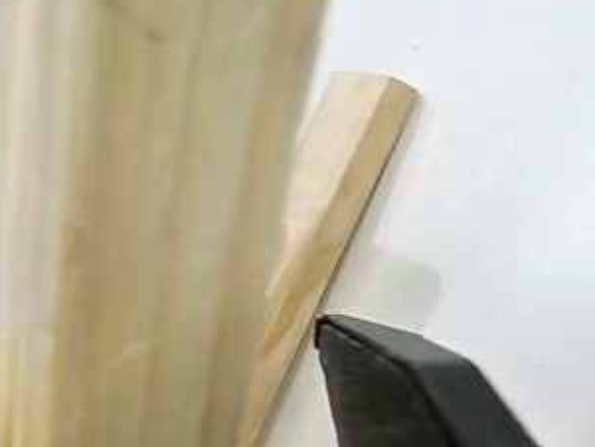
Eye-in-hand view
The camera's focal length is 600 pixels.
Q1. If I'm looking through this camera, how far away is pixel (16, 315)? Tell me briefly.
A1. Maybe 6.0 centimetres.

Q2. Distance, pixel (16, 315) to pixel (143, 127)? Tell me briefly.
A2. Approximately 2.5 centimetres.

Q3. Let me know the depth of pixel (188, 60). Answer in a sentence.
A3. I'd say 6.8 centimetres.

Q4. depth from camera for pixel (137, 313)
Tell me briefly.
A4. About 6.3 centimetres.

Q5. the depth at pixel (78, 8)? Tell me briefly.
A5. Around 6.5 centimetres.

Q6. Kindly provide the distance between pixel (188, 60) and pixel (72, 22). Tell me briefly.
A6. roughly 1.3 centimetres

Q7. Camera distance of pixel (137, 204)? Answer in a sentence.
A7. The depth is 6.3 centimetres.

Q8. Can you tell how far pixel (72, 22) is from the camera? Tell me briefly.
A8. Somewhere near 6.4 centimetres.

